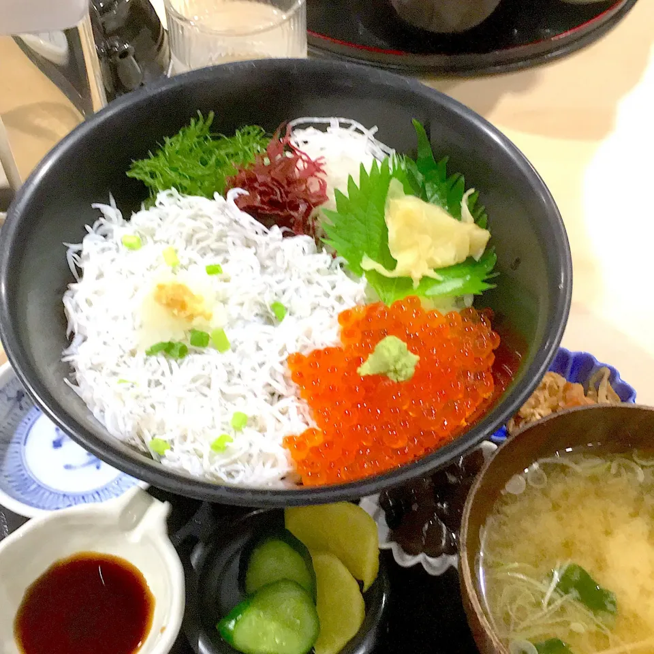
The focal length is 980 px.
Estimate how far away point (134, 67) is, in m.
0.462
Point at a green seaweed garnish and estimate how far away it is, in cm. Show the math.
Location: (198, 158)
Endpoints: (127, 176), (269, 137)
Apparent size = sqrt((269 - 127)^2 + (176 - 137)^2) = 147 px
Physical size: about 5.8 cm
Distance = focal length * physical size / apparent size = 980 * 5.8 / 147 = 38.7 cm
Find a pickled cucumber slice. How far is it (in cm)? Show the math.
Location: (280, 563)
Endpoints: (246, 563), (313, 563)
Apparent size = 313 - 246 = 67 px
Physical size: about 2.4 cm
Distance = focal length * physical size / apparent size = 980 * 2.4 / 67 = 35.1 cm
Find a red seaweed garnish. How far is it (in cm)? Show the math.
Location: (282, 187)
Endpoints: (249, 164), (315, 221)
Apparent size = sqrt((315 - 249)^2 + (221 - 164)^2) = 87 px
Physical size: about 3.4 cm
Distance = focal length * physical size / apparent size = 980 * 3.4 / 87 = 38.3 cm
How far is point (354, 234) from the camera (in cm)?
37.9
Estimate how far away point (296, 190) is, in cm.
38.8
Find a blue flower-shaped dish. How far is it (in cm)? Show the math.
Location: (582, 376)
Endpoints: (490, 437), (612, 366)
Apparent size = sqrt((612 - 490)^2 + (437 - 366)^2) = 141 px
Physical size: about 5.8 cm
Distance = focal length * physical size / apparent size = 980 * 5.8 / 141 = 40.3 cm
